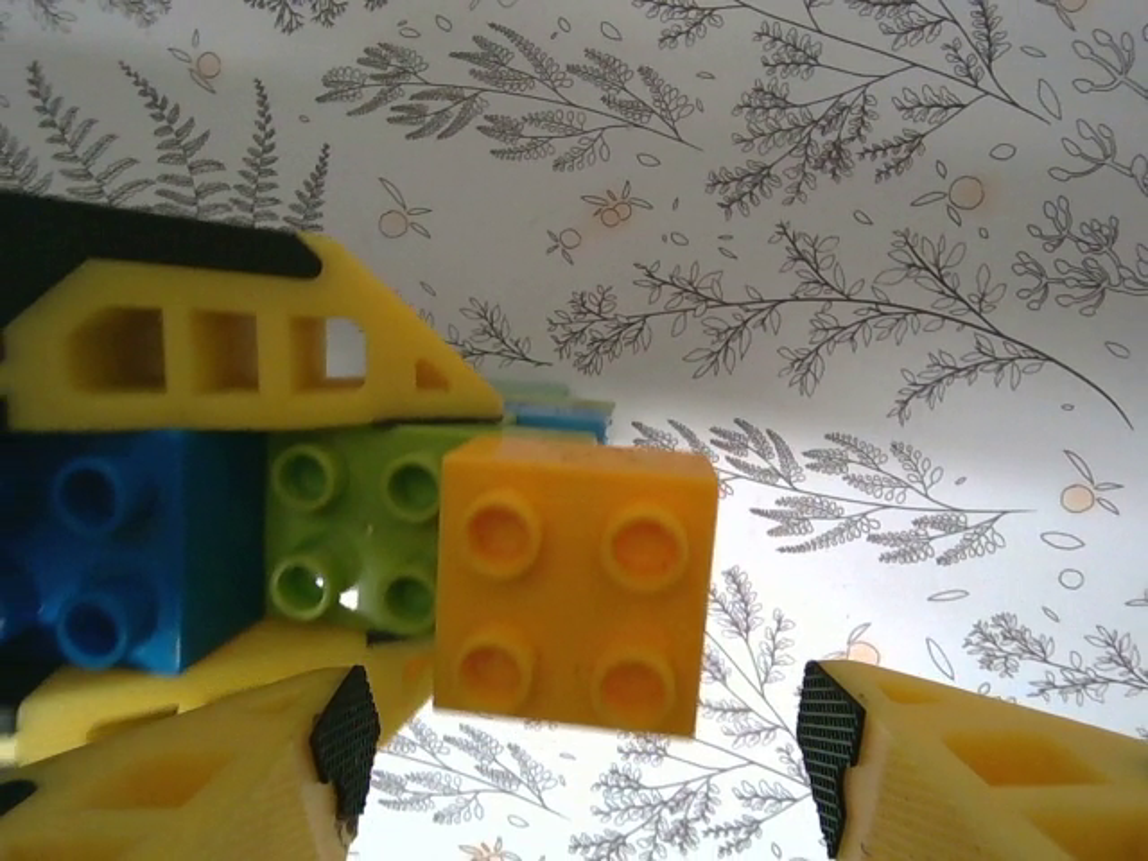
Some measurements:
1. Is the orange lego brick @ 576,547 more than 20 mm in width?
Yes
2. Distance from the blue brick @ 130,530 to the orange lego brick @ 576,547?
57 mm
